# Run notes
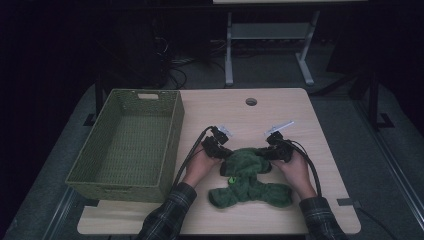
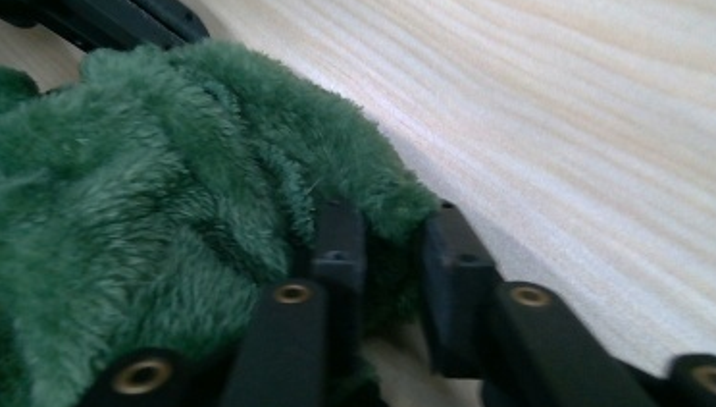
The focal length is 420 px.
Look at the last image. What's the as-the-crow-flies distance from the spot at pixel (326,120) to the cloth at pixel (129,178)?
It's about 40 mm.
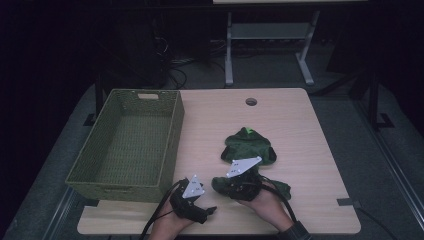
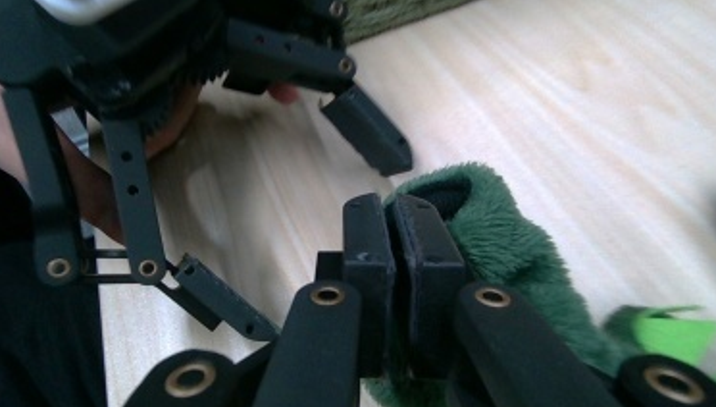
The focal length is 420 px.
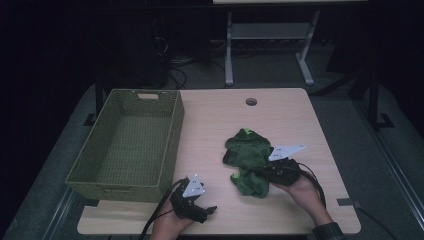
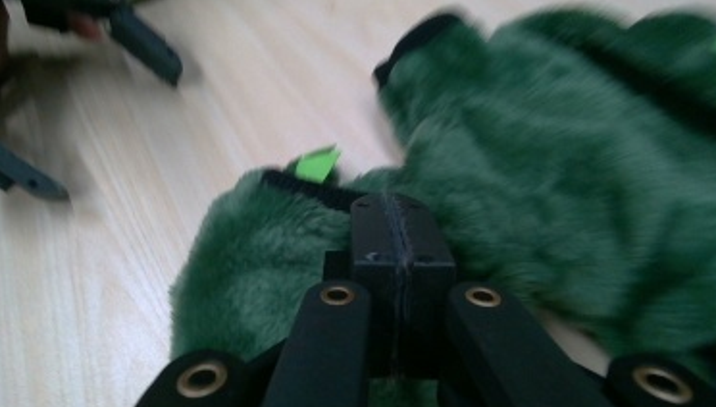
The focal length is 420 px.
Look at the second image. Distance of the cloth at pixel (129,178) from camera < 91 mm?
Yes
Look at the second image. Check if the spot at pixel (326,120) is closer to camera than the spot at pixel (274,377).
No
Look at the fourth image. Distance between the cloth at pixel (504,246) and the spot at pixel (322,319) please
Somewhere around 53 mm.
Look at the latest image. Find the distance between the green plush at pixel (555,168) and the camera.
About 121 mm.
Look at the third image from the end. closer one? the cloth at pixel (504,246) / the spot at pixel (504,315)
It's the spot at pixel (504,315).
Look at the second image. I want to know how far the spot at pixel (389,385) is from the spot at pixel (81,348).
74 mm
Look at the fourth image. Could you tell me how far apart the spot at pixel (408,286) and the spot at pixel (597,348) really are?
About 42 mm, straight-line.
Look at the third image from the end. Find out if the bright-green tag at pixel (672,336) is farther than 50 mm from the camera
Yes
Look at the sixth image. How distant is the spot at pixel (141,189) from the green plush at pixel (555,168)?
~176 mm
